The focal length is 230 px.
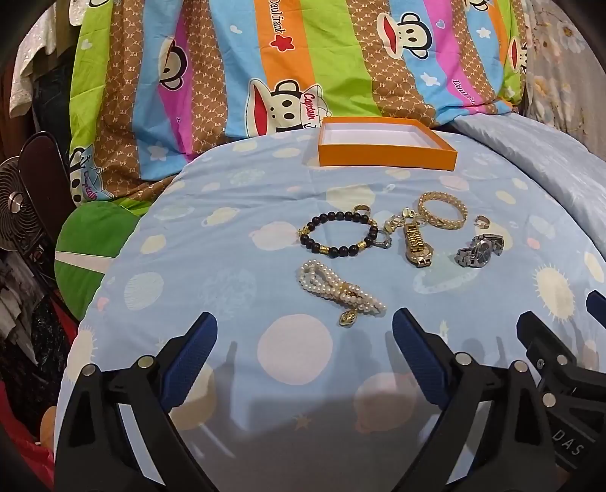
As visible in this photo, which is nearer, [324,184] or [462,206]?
[462,206]

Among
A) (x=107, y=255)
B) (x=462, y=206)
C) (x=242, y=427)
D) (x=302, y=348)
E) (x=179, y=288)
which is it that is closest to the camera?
(x=242, y=427)

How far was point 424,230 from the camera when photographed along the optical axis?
0.20 meters

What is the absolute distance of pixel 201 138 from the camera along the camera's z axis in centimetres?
53.2

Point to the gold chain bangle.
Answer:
[441, 210]

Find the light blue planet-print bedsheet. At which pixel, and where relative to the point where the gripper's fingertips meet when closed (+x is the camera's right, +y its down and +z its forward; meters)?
(295, 379), offset (-0.004, 0.043, -0.010)

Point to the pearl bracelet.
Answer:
[341,293]

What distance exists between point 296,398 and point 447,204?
238 mm

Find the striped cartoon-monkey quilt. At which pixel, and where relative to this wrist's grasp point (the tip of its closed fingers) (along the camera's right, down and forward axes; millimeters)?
[265, 68], offset (-94, -487, 334)

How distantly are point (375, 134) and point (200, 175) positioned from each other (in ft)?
1.12

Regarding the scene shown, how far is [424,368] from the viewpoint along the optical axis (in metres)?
0.07

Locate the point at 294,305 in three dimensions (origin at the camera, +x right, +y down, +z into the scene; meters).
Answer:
(-0.006, 0.041, 0.159)

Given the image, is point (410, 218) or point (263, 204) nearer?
point (410, 218)

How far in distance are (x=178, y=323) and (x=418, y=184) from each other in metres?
0.29

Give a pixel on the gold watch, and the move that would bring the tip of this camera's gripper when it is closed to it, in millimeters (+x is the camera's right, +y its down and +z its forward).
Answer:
(417, 246), offset (93, -34, 42)

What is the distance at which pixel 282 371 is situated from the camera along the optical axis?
12.5 centimetres

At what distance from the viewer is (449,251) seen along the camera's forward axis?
174mm

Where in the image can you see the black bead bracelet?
(337,235)

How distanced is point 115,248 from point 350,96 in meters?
0.67

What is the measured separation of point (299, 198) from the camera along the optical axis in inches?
10.24

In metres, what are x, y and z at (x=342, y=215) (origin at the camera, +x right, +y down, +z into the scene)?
(0.039, -0.029, 0.221)

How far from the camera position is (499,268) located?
0.15m

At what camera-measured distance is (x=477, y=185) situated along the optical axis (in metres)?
0.25
